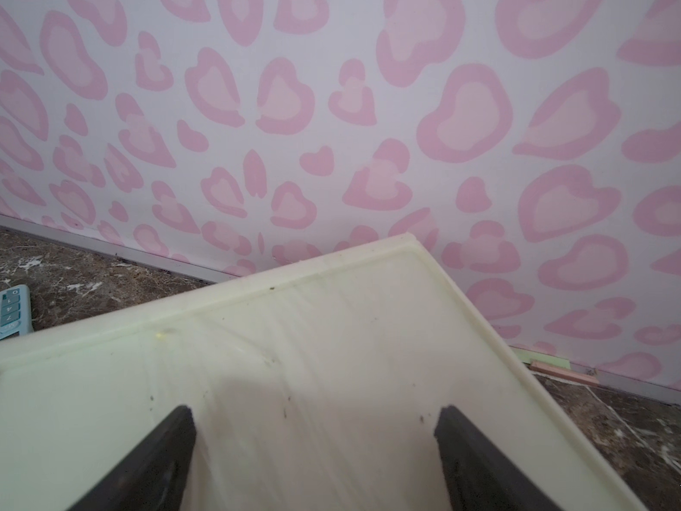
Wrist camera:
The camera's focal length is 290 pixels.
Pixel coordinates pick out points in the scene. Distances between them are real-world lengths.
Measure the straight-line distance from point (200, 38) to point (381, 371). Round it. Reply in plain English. That's roughly 12 in.
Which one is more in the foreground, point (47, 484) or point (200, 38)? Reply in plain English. Going with point (47, 484).
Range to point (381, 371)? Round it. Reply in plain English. The camera is 5 in from point (381, 371).
